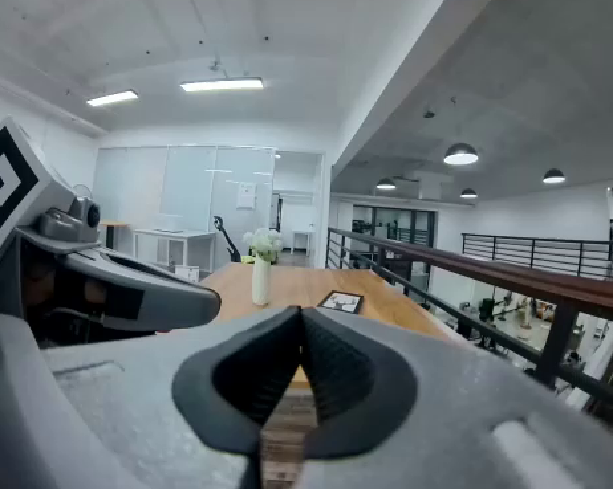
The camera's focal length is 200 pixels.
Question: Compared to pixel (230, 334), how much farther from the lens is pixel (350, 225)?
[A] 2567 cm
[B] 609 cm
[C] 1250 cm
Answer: B

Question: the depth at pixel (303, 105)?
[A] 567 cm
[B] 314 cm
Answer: B

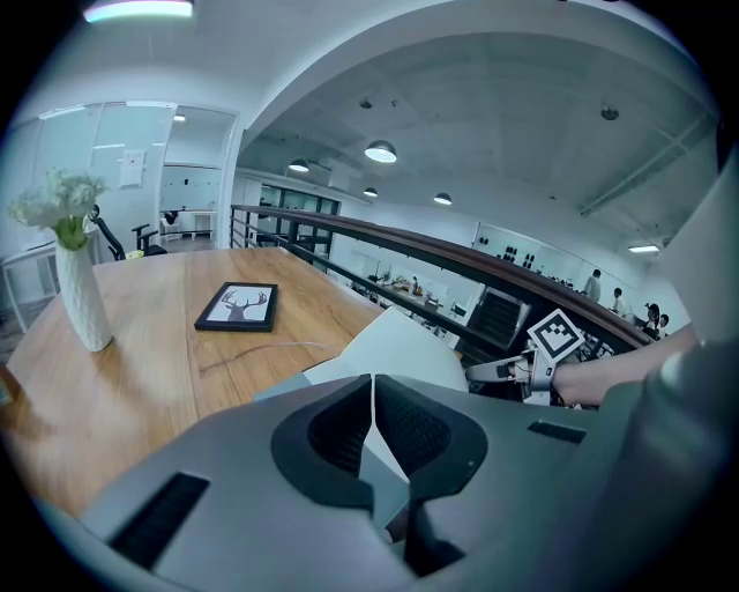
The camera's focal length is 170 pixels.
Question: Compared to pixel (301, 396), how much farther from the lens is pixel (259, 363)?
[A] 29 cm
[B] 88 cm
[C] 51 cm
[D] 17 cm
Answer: D

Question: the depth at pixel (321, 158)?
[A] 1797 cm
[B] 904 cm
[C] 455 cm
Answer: C

